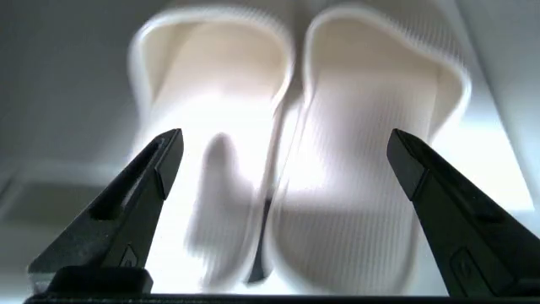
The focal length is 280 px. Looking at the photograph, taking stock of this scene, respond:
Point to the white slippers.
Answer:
(363,186)

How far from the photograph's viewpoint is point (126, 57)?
224mm
